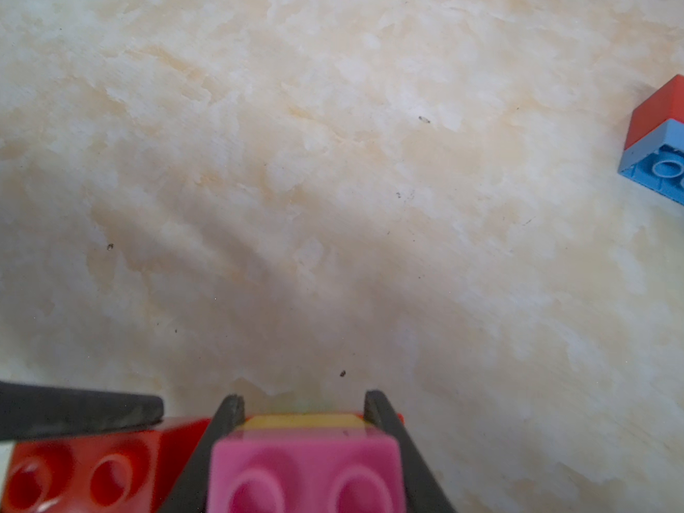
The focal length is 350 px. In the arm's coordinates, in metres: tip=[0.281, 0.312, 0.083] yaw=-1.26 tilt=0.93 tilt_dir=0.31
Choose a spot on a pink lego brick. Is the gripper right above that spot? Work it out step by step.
Pink lego brick: pixel (305, 482)
Where the gripper would land: (307, 415)
Gap right in the picture ≈ -0.001 m
Gap up in the picture ≈ -0.008 m
Picture right, in the arm's axes = (cos(yaw), sin(yaw)) = (cos(-1.26), sin(-1.26)) = (0.306, -0.952)
Picture up, in the arm's axes = (-sin(yaw), cos(yaw)) = (0.952, 0.306)
Move = gap right * picture right + gap up * picture up = -0.001 * (0.306, -0.952) + (-0.008) * (0.952, 0.306) = (-0.008, -0.001) m
Goal = tip + move = (0.281, 0.312) + (-0.008, -0.001) = (0.273, 0.311) m
Distance to move = sqrt((-0.008)^2 + (-0.001)^2) = 0.008 m
Lined up (within 0.02 m)? 0.008 < 0.02, so yes
